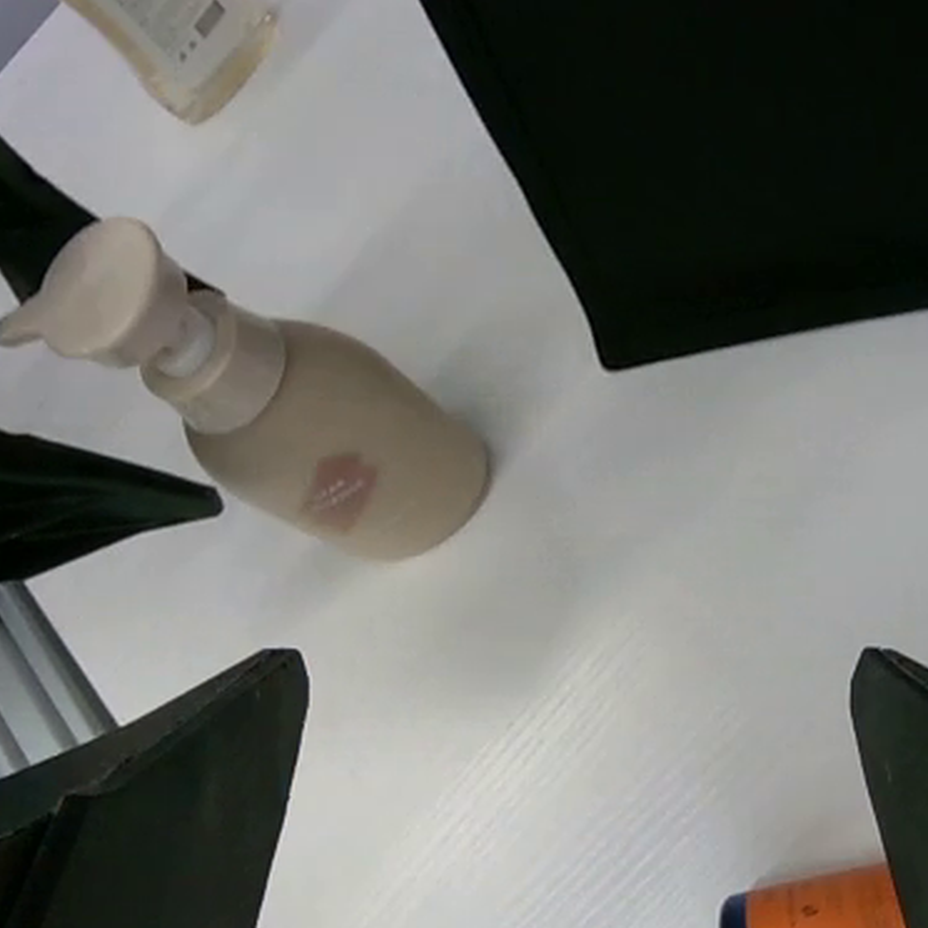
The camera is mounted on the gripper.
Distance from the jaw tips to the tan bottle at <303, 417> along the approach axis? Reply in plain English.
The fingertips would come level with the tan bottle at <303, 417> after a forward move of 18.8 cm.

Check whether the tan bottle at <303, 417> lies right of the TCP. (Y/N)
N

